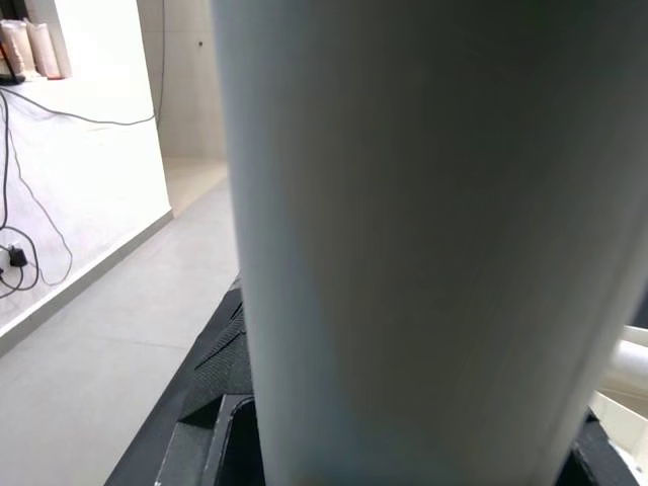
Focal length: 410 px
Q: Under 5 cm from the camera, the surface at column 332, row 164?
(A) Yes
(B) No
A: (B) No
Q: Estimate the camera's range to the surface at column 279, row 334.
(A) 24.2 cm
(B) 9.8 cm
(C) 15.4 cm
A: (B) 9.8 cm
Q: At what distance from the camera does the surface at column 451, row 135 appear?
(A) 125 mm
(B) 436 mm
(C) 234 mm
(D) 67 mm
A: (D) 67 mm
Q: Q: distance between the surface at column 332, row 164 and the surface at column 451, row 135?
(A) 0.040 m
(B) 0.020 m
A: (B) 0.020 m
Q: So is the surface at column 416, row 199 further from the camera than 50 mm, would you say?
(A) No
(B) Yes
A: (B) Yes
